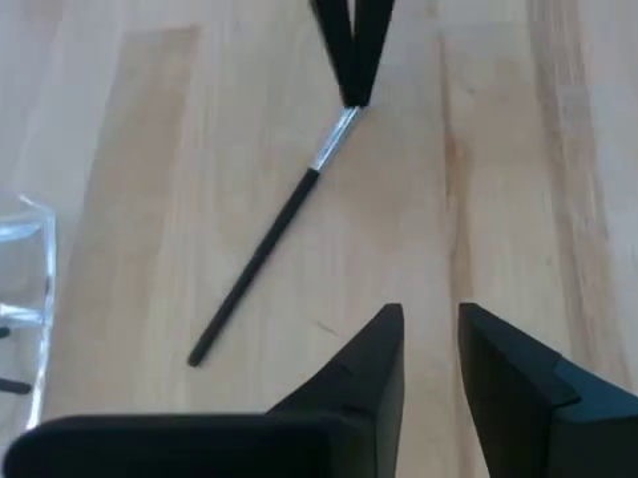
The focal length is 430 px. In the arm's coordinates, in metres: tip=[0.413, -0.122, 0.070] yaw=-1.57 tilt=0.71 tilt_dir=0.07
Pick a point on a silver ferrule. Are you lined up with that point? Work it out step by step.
Silver ferrule: pixel (344, 125)
Spot straight below the gripper: (419, 355)
Offset right in the image ≈ -0.035 m
Offset up in the image ≈ 0.117 m
Image right, in the arm's axes = (cos(yaw), sin(yaw)) = (cos(-1.57), sin(-1.57)) = (0.001, -1.000)
Image up, in the arm's axes = (-sin(yaw), cos(yaw)) = (1.000, 0.001)
Move = offset right · image right + offset up · image up = -0.035 · (0.001, -1.000) + 0.117 · (1.000, 0.001) = (0.117, 0.035) m
New position = tip + move = (0.413, -0.122) + (0.117, 0.035) = (0.530, -0.087) m
Distance to move = √(0.117² + 0.035²) = 0.122 m
Lined up (within 0.02 m)? 0.122 ≥ 0.02, so no
